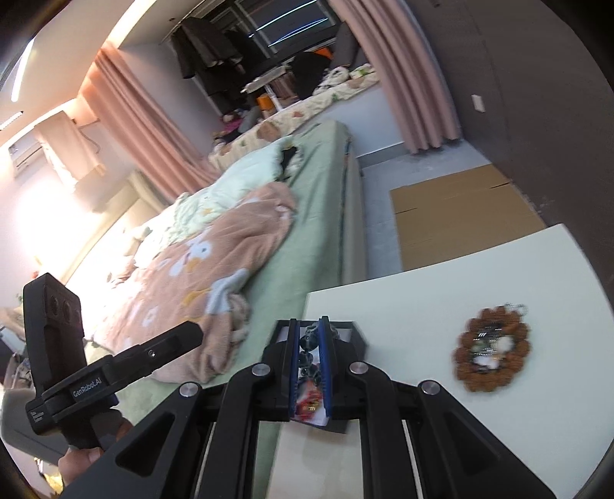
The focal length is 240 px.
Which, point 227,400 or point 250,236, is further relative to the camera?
point 250,236

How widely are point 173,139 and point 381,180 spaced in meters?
1.758

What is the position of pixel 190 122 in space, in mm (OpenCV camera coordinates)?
(-1133, -1362, 1785)

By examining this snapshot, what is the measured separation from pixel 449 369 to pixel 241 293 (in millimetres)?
422

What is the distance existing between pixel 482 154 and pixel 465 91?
0.418 meters

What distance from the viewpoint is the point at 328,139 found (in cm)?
105.9

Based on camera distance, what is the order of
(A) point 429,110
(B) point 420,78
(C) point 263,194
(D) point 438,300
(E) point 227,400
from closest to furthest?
(E) point 227,400
(D) point 438,300
(C) point 263,194
(B) point 420,78
(A) point 429,110

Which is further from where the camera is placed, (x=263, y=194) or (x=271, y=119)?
(x=271, y=119)

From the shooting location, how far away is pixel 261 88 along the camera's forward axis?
145.1cm

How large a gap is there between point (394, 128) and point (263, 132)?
0.977 m

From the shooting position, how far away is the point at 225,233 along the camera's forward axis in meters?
0.569

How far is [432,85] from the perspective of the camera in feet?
3.328

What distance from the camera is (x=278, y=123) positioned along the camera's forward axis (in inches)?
60.17

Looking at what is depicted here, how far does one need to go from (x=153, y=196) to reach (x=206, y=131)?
88.4 centimetres

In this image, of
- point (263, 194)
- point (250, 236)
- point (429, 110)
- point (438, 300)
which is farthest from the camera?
point (429, 110)

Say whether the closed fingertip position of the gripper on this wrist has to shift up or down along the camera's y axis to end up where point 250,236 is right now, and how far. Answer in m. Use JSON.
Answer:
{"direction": "up", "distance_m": 0.103}

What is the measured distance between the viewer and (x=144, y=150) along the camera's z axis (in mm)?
1659

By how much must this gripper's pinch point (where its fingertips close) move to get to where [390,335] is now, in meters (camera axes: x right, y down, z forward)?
(0.103, 0.054, 0.143)

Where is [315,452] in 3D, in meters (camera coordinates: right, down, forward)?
(0.010, 0.217, 0.206)

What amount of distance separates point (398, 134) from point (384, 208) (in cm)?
71.7

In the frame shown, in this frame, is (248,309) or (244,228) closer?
(248,309)

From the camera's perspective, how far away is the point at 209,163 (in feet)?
6.092

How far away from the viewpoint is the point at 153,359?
0.117 metres

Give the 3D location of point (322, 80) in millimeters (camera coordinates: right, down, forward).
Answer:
(124, -1495, 1499)

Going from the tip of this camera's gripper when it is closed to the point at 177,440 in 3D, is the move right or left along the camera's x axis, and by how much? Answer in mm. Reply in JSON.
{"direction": "left", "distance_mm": 36}

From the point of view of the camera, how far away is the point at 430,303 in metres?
0.270

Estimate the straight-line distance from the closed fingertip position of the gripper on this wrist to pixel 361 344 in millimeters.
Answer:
156
